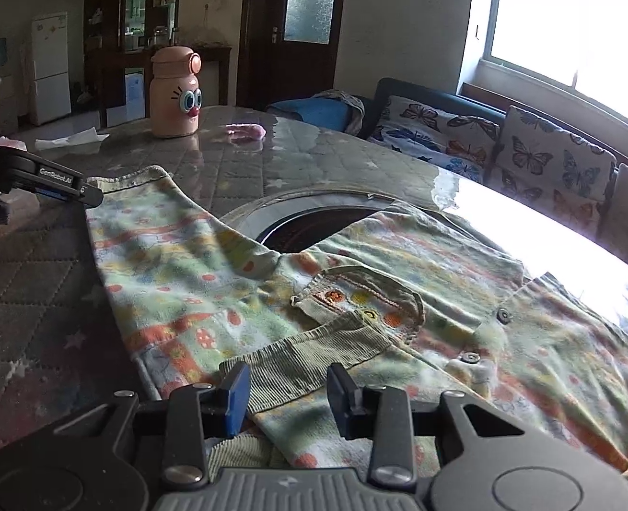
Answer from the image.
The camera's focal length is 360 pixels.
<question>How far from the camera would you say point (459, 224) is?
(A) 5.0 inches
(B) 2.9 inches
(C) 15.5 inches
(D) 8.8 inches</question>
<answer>C</answer>
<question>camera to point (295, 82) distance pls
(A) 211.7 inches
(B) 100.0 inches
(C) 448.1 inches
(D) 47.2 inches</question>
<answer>B</answer>
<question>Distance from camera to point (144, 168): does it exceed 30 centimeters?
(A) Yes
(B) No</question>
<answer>A</answer>
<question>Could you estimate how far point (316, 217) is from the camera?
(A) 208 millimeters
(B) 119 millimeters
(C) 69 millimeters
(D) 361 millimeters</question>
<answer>D</answer>
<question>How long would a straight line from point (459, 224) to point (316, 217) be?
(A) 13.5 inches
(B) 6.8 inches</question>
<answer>B</answer>
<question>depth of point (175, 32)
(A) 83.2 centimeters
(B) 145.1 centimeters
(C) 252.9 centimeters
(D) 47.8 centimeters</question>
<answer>C</answer>
